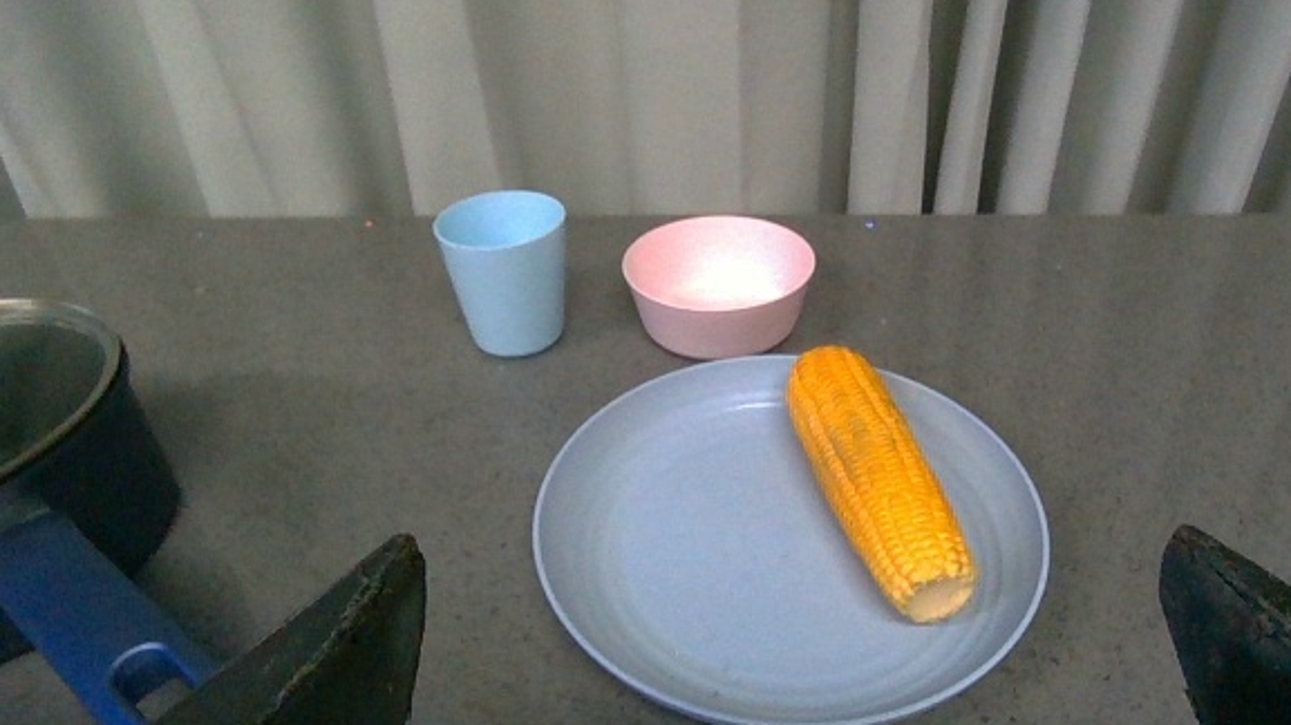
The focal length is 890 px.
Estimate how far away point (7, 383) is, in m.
0.457
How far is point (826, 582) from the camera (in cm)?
39.3
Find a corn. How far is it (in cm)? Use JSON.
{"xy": [878, 475], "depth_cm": 38.6}
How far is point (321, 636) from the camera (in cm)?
7.9
